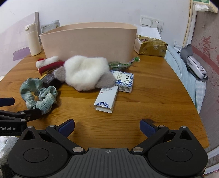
Q1. Can you tell if the spot at x=159, y=90 is closer to the camera than the white box located at x=106, y=100? Return JSON.
A1. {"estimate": false}

Q2. Let me know whether the wooden table located at x=144, y=109 is farther from the camera than 140 millimetres. Return JSON.
A2. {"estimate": true}

Q3. Which of the spot at x=111, y=145 and the fluffy white plush located at x=87, y=71 is at the front, depth-wise? Return JSON.
A3. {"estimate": "spot at x=111, y=145"}

Q4. Estimate how far the wooden table located at x=144, y=109 lies from the fluffy white plush located at x=87, y=71 in the physical scene. Give it in millimeters. Return JSON.
A4. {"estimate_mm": 132}

Q5. Depth to the blue-patterned packet located at x=124, y=81, please. Give it in millimeters. Return JSON.
A5. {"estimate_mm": 209}

